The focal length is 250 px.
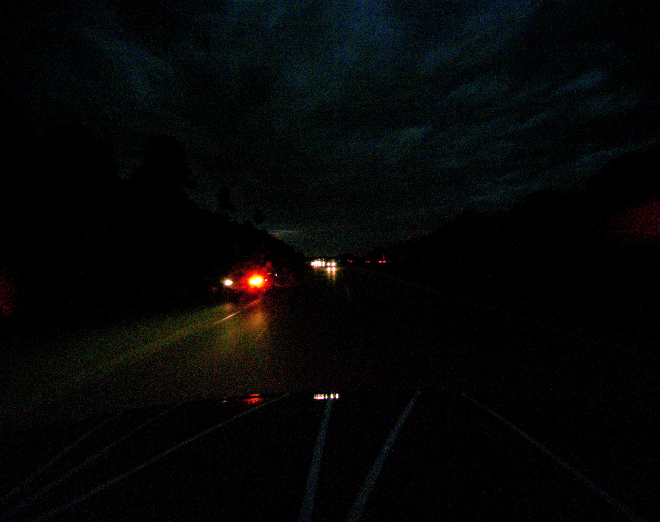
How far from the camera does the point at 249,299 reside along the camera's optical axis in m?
11.9

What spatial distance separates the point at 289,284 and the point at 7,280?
688 inches

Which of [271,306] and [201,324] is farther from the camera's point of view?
[271,306]

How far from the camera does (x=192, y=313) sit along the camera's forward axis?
8.85m

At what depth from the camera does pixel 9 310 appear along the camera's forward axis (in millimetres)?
10995

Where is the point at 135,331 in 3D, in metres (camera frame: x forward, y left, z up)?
(6.69, 5.03, -1.83)

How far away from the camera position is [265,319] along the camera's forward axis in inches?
298

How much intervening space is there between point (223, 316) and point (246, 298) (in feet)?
13.9

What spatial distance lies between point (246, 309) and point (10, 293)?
15.8 metres

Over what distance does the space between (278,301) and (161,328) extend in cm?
481

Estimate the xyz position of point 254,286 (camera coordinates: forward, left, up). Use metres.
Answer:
(11.94, 3.48, -1.17)

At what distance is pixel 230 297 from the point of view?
12457mm

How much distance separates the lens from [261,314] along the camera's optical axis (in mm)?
8401

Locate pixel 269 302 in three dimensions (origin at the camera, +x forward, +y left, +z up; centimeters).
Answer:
(1087, 254, -174)

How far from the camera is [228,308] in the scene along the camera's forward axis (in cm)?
976

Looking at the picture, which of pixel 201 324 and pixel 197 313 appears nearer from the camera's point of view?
pixel 201 324

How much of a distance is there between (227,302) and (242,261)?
174 feet

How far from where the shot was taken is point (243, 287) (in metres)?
11.8

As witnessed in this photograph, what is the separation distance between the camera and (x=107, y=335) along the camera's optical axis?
6451 millimetres

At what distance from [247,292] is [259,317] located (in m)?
4.25
